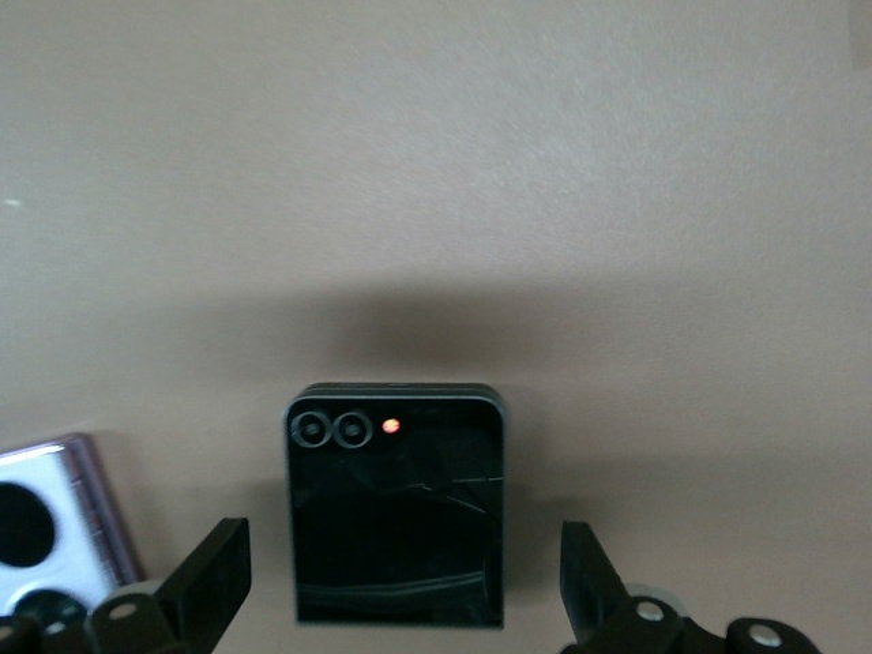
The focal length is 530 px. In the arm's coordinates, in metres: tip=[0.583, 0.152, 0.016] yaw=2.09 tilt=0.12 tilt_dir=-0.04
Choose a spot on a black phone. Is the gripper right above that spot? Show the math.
Black phone: at (398, 463)
Where the gripper would land: (410, 517)
Gap right in the picture ≈ -0.003 m
Gap up in the picture ≈ 0.019 m
Picture right, in the arm's axes = (cos(yaw), sin(yaw)) = (cos(2.09), sin(2.09)) = (-0.496, 0.868)
Picture up, in the arm's axes = (-sin(yaw), cos(yaw)) = (-0.868, -0.496)
Move = gap right * picture right + gap up * picture up = -0.003 * (-0.496, 0.868) + 0.019 * (-0.868, -0.496) = (-0.015, -0.012) m
New position = tip + move = (0.583, 0.152) + (-0.015, -0.012) = (0.568, 0.140) m
Distance to move = sqrt((-0.015)^2 + (-0.012)^2) = 0.019 m
Lined up (within 0.02 m)? 0.019 < 0.02, so yes
